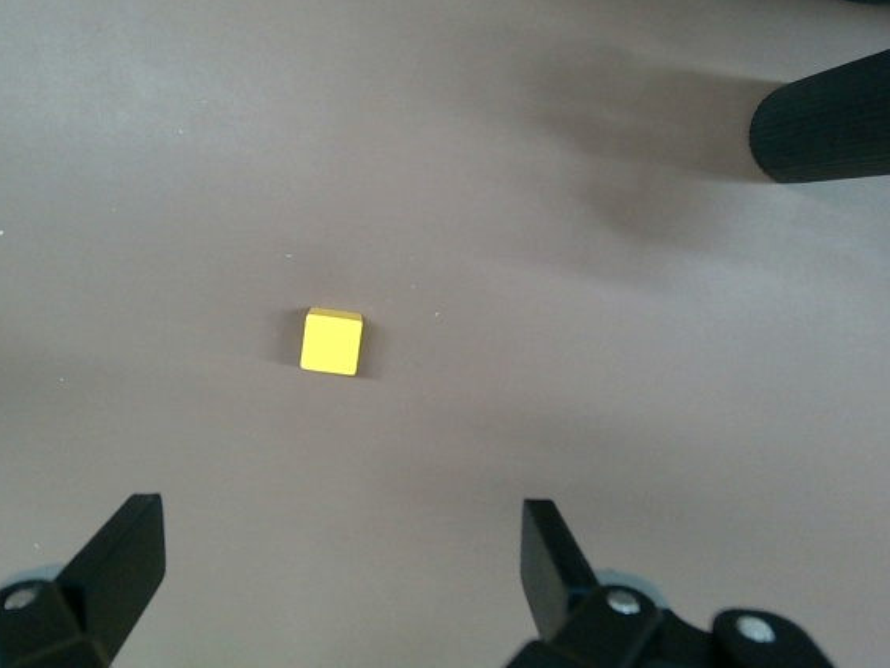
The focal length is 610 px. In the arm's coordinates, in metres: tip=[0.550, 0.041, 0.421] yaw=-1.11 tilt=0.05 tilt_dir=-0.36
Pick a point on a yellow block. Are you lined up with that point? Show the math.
Yellow block: at (330, 351)
Spot straight below the gripper: (356, 325)
Offset right in the image ≈ -0.023 m
Offset up in the image ≈ -0.022 m
Image right, in the arm's axes = (cos(yaw), sin(yaw)) = (cos(-1.11), sin(-1.11)) = (0.445, -0.896)
Image up, in the arm's axes = (-sin(yaw), cos(yaw)) = (0.896, 0.445)
Move = offset right × image right + offset up × image up = -0.023 × (0.445, -0.896) + (-0.022) × (0.896, 0.445) = (-0.030, 0.011) m
Target = tip + move = (0.550, 0.041) + (-0.030, 0.011) = (0.520, 0.052) m
Distance to move = √((-0.030)² + 0.011²) = 0.032 m
Lined up (within 0.02 m)? 0.032 ≥ 0.02, so no
